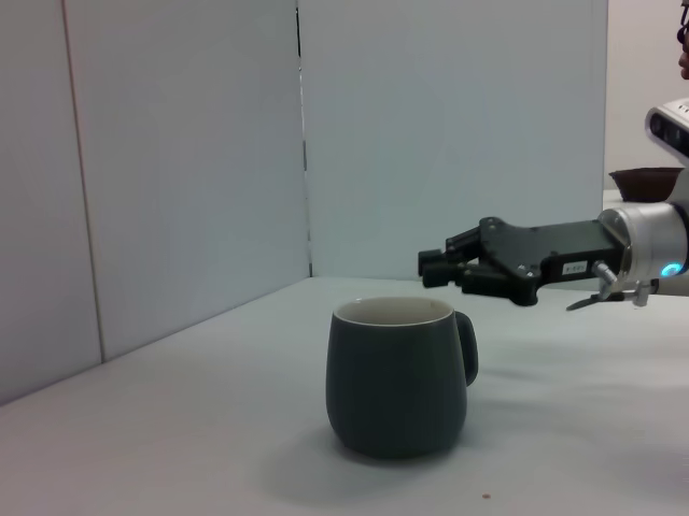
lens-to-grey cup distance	398 mm
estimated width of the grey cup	91 mm
